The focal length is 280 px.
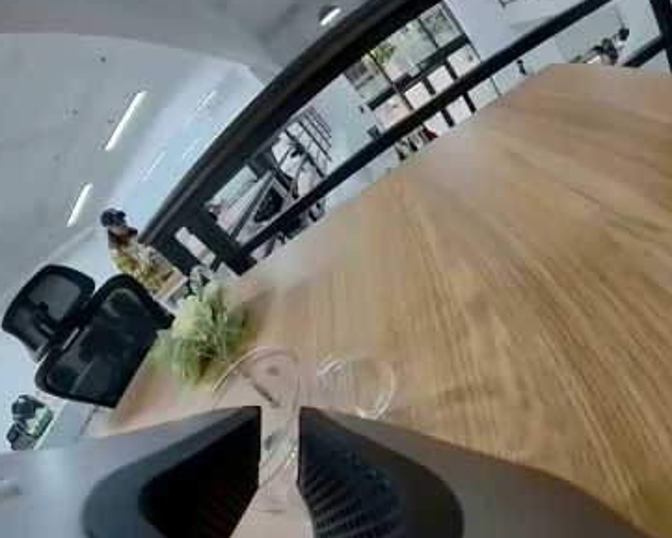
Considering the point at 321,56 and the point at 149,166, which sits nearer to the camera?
the point at 321,56

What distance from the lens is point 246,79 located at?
4.094 m

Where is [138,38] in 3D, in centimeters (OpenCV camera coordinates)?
(-130.7, -167.1, 135.9)

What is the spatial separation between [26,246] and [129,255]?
5.033 m

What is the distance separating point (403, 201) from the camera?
38.9 centimetres

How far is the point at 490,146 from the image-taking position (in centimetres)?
34.2

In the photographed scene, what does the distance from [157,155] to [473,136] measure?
19.650ft

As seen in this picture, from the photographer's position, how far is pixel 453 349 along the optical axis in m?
0.192

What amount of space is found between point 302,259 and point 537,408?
1.288 ft

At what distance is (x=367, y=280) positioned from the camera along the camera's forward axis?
315 millimetres

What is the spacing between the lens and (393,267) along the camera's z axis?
0.302 m

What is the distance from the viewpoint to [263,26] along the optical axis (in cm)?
465.5

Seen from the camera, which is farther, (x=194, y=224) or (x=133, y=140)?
(x=133, y=140)

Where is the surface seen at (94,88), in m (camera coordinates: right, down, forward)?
(-3.695, -2.974, 3.029)

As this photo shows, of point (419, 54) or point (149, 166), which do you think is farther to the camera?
point (419, 54)

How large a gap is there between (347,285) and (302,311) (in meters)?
0.069

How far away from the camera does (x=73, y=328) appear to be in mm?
630

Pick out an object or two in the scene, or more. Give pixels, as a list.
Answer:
- desk [622,241]
